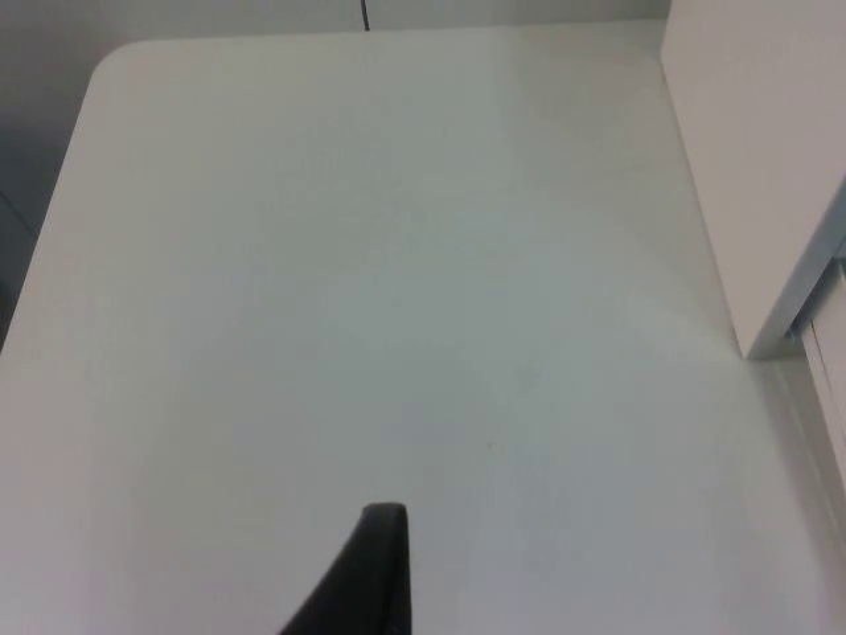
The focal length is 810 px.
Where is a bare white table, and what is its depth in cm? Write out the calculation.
Location: (398, 293)
Edge pixels: (11, 328), (729, 328)
Size in pixels = 729 − 11 = 718 px
Physical size ≈ 44.2 cm
Distance = focal length × physical size ÷ size in pixels = 810 × 44.2 ÷ 718 = 49.9 cm
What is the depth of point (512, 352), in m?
0.483
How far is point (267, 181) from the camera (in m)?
0.566
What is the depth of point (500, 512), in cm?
43.3
